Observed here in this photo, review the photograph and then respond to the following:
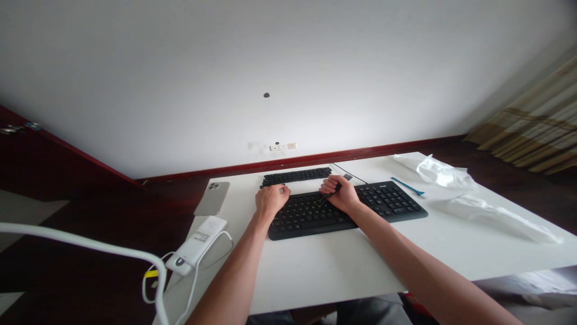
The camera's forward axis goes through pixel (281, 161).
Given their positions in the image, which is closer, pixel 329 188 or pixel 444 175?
pixel 329 188

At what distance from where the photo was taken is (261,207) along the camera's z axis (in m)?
0.38

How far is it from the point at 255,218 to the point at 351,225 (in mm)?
248

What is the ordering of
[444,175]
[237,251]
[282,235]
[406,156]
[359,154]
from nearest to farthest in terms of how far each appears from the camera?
1. [237,251]
2. [282,235]
3. [444,175]
4. [406,156]
5. [359,154]

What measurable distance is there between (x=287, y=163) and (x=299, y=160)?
0.15 m

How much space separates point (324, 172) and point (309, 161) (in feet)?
3.37

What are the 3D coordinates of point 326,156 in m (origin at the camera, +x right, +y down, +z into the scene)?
(0.491, -0.079, 1.515)

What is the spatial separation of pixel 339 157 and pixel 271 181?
48.06 inches

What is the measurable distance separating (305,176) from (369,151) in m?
1.33

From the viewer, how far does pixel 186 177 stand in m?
1.73

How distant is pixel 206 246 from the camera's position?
1.128 ft

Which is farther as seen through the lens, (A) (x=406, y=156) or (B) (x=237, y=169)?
(B) (x=237, y=169)

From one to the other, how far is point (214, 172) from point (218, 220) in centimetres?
143.8

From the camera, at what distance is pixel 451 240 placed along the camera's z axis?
1.018ft

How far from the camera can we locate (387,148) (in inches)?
58.80

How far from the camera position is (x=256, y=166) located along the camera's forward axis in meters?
1.65

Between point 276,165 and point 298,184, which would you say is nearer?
point 298,184

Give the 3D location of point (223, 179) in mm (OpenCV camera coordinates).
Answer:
(-236, 96, 568)

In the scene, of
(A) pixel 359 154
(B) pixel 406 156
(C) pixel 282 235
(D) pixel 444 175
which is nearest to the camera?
(C) pixel 282 235

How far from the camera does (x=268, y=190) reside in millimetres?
415

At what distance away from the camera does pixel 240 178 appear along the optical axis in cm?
56.5

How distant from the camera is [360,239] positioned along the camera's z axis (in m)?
0.33

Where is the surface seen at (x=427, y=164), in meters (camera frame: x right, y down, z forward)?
(0.527, 0.012, 0.499)
